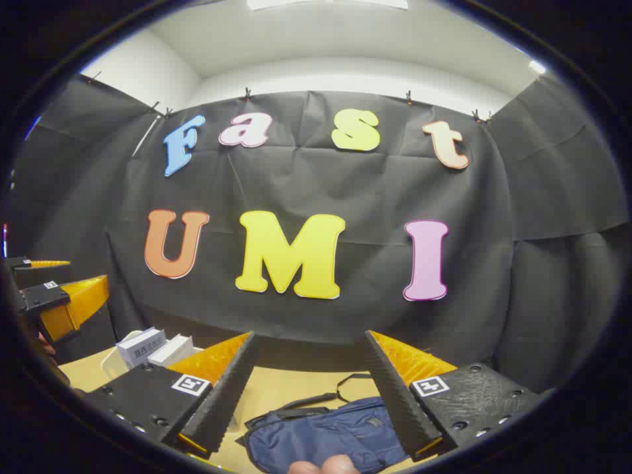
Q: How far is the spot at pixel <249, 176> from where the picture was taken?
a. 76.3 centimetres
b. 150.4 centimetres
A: a
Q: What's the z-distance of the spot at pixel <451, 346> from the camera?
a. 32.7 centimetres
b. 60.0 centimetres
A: b
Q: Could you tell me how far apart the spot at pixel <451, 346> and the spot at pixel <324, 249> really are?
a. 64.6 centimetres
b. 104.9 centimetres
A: a
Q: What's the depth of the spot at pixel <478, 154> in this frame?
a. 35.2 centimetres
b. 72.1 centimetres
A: b
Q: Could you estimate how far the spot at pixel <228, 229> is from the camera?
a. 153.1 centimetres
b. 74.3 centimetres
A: b
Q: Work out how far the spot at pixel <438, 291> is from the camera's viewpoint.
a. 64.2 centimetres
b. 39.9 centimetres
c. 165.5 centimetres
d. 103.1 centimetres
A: a
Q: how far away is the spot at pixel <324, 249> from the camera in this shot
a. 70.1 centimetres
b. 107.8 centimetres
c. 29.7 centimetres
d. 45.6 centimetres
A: a
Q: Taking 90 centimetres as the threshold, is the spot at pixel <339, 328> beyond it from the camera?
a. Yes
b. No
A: b
